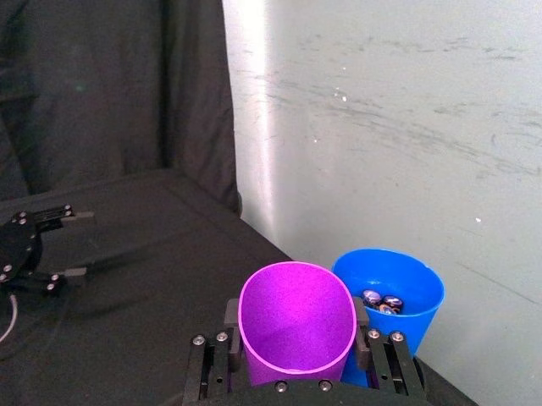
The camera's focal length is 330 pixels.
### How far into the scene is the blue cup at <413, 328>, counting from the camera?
It's roughly 17.2 centimeters from the lens.

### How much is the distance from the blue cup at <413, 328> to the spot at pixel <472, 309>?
I get 50.1 centimeters.

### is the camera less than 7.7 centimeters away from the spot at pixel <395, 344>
No.

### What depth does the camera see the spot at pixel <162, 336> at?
I'd estimate 37.7 centimeters.

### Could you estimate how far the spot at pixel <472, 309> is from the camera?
I'd say 57.3 centimeters.

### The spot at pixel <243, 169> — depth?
119.2 centimeters or so.

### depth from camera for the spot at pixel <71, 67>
It's roughly 66.9 centimeters from the lens.

